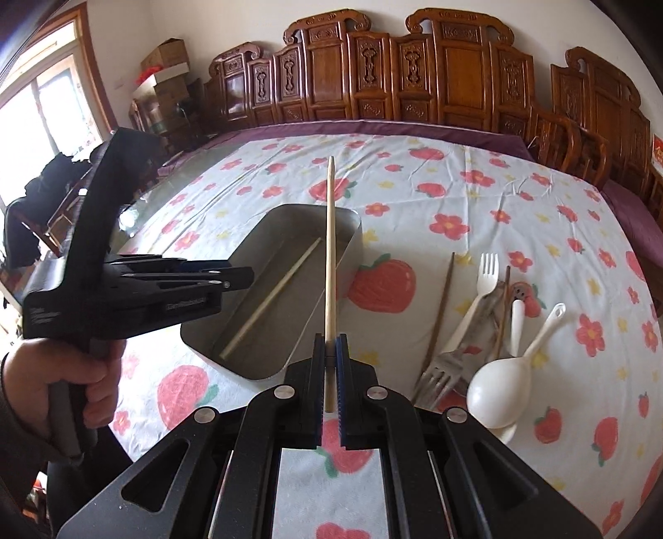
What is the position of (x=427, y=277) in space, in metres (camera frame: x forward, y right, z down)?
(0.268, 0.108, -0.003)

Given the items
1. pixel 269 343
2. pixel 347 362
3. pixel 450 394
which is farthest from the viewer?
pixel 269 343

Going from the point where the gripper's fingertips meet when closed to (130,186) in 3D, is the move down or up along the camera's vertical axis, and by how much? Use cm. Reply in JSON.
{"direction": "up", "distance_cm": 8.0}

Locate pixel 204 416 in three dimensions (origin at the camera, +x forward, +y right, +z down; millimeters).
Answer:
(63, -39, 42)

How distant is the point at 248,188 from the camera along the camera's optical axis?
1.617 ft

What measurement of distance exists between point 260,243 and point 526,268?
33.5 cm

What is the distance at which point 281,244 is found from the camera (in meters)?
0.34

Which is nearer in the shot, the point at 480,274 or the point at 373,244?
the point at 480,274

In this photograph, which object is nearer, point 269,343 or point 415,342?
point 415,342

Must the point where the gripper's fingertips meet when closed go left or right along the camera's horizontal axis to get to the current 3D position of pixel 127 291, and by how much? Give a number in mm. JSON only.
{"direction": "left", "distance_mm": 92}

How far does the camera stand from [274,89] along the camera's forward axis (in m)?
1.20

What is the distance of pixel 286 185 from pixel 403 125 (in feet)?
2.69

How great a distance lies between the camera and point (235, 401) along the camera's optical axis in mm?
209

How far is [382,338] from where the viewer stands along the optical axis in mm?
231

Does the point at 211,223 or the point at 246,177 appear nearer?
the point at 211,223

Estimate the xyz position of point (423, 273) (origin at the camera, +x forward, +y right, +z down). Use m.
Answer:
(0.273, 0.105, -0.007)

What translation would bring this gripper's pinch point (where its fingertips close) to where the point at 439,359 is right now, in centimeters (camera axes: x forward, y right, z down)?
(6.1, 8.9, 2.9)

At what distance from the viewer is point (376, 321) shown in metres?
0.24

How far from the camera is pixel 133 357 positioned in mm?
256

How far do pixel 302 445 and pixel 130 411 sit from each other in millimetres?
289

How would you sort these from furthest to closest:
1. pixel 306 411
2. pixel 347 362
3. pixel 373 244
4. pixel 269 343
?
1. pixel 373 244
2. pixel 269 343
3. pixel 347 362
4. pixel 306 411

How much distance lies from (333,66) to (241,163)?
3.015 feet

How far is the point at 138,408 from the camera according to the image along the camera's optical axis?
20.7 cm

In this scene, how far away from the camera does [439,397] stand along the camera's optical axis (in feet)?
0.56

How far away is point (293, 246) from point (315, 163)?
27.0 cm

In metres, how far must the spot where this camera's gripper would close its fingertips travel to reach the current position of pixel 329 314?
0.02

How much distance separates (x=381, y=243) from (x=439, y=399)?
20.2 cm
